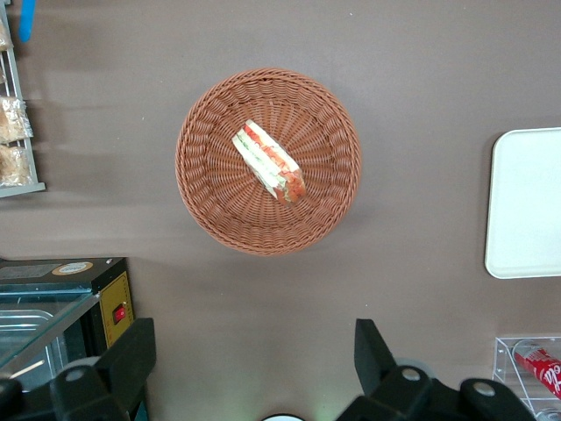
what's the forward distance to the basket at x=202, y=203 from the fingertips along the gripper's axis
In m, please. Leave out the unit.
0.41
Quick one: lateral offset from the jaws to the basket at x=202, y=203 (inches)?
5 left
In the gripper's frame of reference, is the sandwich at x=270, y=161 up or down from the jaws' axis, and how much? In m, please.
0.07 up
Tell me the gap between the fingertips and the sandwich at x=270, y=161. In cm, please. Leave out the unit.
34
